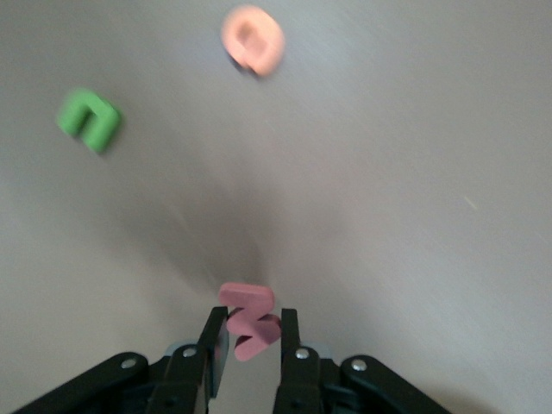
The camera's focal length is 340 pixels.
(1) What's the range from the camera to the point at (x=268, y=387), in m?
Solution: ~0.197 metres.
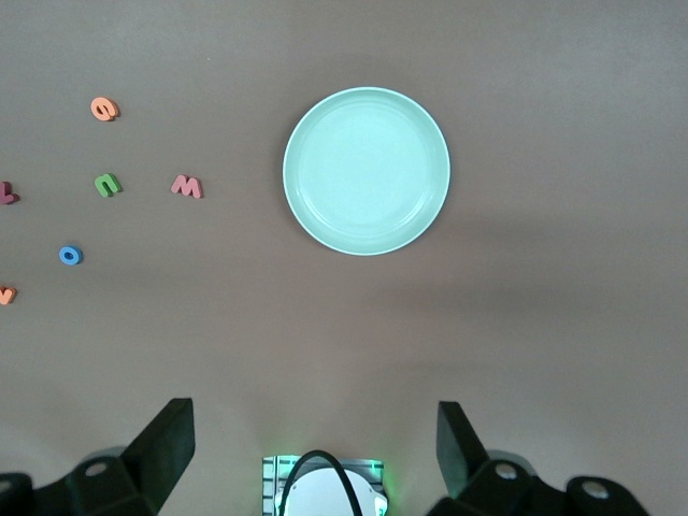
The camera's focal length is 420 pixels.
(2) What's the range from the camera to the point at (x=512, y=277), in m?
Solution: ~0.570 metres.
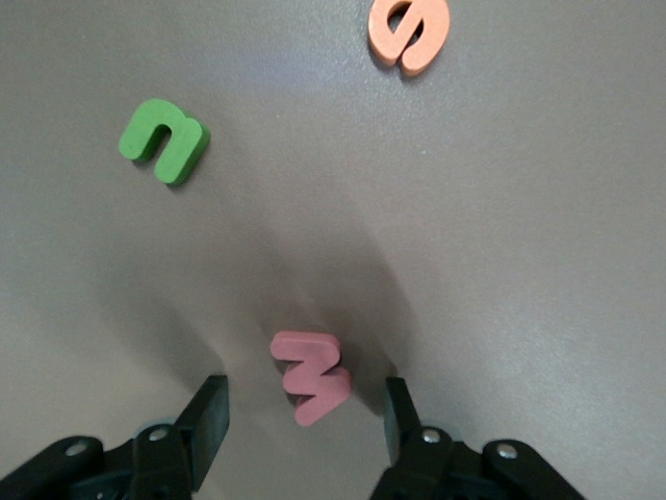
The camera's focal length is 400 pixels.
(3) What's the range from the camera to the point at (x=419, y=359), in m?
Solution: ~0.153 metres.
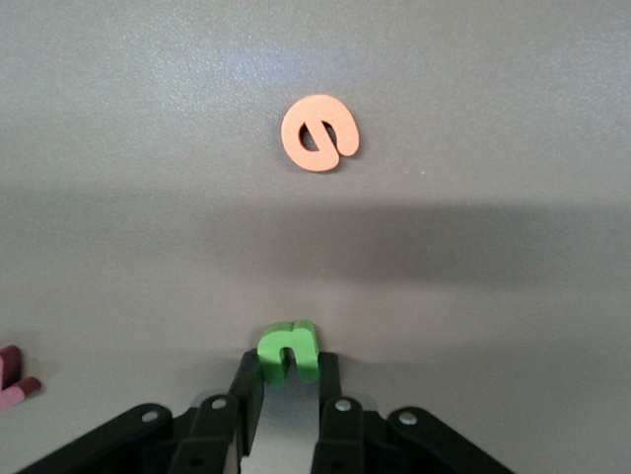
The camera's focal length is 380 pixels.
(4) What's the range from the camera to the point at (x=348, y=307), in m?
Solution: ~0.152 metres.
